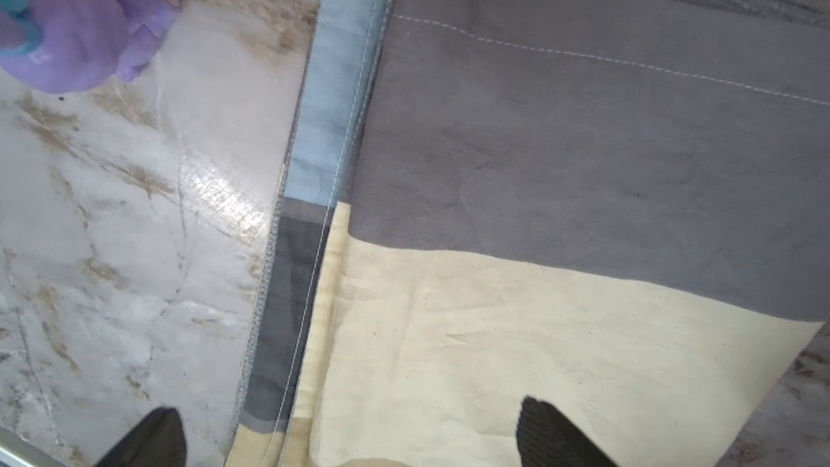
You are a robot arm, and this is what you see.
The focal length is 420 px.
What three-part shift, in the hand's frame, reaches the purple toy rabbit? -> 7.7 cm left, 7.0 cm up and 5.4 cm forward
